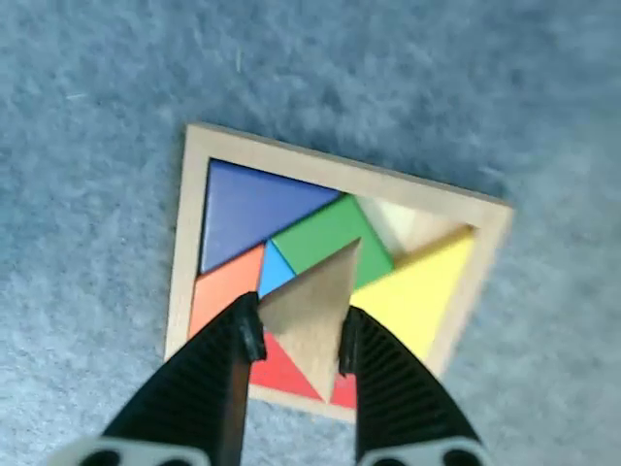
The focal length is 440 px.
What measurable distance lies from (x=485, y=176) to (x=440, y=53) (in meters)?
0.046

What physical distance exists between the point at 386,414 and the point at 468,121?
10.8cm

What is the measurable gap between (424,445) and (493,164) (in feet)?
0.367

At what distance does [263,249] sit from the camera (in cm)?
17.1

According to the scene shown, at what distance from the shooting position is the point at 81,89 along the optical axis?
0.524ft

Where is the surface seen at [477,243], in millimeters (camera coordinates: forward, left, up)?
(163, -58, -4)

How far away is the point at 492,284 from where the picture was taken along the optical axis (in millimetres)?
179

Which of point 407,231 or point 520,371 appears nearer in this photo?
point 407,231

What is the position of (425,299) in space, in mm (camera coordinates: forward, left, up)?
(174, -41, -26)

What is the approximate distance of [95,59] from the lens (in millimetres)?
155

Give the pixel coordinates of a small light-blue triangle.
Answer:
(278, 278)

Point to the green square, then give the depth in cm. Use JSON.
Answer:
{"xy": [325, 238], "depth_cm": 16.6}

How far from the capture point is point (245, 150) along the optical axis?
6.16 inches

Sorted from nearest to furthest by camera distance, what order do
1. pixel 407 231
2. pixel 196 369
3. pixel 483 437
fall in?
pixel 196 369 < pixel 407 231 < pixel 483 437

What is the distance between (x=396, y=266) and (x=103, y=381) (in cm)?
16.0

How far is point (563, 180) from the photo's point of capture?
16.0 centimetres

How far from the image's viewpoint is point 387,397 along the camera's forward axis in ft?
0.295

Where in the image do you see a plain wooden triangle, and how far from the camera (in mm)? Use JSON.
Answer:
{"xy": [310, 311], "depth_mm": 117}

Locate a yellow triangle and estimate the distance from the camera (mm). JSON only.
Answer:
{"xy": [417, 292], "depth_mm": 173}

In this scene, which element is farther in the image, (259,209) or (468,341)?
(468,341)

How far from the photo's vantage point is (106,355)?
21.4 centimetres

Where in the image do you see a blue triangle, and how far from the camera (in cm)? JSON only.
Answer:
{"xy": [252, 203], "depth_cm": 16.4}
